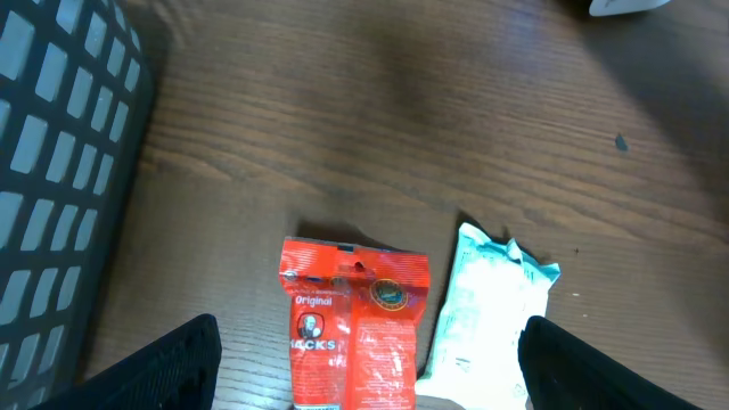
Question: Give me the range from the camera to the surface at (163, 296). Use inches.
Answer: 10.9 in

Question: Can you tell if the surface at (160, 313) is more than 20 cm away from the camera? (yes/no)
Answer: yes

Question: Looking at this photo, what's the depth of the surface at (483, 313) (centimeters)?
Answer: 27.4 cm

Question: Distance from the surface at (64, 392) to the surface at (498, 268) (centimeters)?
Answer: 31.7 cm

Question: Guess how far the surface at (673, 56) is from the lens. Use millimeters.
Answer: 344 mm

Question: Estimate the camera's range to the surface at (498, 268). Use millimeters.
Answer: 279 mm

